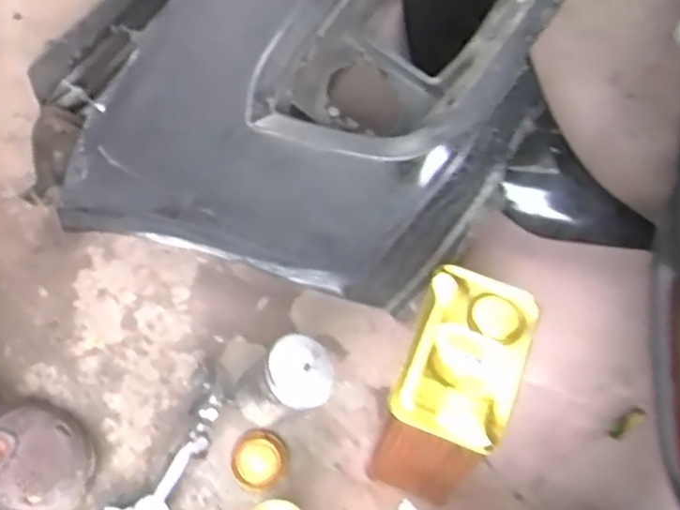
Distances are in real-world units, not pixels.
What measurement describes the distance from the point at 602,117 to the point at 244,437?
0.73 meters

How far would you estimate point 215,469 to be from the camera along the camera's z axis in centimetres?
87.1

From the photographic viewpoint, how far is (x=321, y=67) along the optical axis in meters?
0.88

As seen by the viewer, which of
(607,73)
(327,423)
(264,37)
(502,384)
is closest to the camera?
(502,384)

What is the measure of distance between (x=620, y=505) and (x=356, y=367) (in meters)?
0.35

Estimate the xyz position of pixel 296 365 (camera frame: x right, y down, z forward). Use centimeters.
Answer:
(-4.6, 11.7, 79.8)

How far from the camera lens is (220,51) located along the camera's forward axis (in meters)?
0.80

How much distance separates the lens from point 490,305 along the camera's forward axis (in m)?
0.73

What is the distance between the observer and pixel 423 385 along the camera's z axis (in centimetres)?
69.3

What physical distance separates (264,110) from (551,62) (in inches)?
23.83

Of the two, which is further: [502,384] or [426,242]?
[426,242]

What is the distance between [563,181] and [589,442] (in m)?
0.33

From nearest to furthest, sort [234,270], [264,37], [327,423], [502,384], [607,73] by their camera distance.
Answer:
1. [502,384]
2. [264,37]
3. [327,423]
4. [234,270]
5. [607,73]

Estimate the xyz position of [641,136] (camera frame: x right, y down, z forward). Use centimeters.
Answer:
(45.4, -17.9, 113.7)

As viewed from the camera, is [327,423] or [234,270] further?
[234,270]

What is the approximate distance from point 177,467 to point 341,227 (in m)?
0.32

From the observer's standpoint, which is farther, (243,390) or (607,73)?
(607,73)

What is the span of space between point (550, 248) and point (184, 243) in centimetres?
47.8

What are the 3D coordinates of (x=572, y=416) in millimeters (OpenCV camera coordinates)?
(289, 201, 938)

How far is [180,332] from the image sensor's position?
951 millimetres

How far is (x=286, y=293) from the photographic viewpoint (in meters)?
0.99

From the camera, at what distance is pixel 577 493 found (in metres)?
0.89

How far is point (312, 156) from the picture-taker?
801 millimetres
